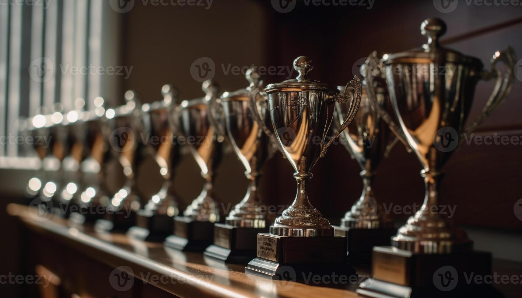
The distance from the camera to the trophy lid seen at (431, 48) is ninety-nine centimetres.
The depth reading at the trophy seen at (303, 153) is one hundred thirteen centimetres.
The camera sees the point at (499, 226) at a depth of one hundred forty-two centimetres.
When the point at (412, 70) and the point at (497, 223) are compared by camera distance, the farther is the point at (497, 223).
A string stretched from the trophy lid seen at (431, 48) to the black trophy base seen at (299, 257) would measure thirty-one centimetres.
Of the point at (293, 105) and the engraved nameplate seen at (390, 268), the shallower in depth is the engraved nameplate seen at (390, 268).
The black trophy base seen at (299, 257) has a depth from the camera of one hundred nine centimetres.
